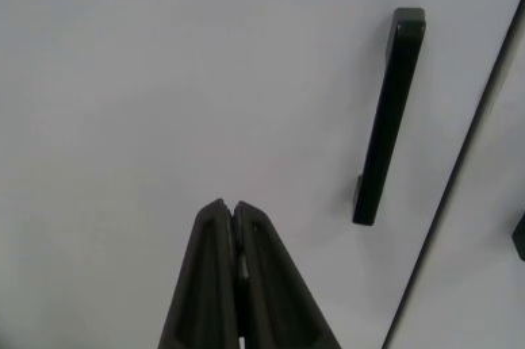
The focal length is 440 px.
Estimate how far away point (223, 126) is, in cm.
22.2
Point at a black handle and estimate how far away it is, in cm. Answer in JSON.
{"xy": [409, 16], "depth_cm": 15.9}
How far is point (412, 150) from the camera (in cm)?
20.0
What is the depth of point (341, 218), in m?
0.23
